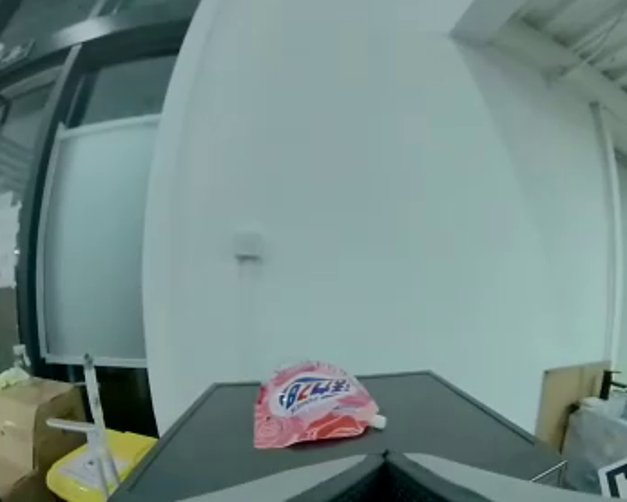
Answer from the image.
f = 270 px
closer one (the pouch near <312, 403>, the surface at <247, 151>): The pouch near <312, 403>
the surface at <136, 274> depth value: 126.6 centimetres
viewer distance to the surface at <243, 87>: 105.3 centimetres
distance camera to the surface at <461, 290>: 97.7 centimetres
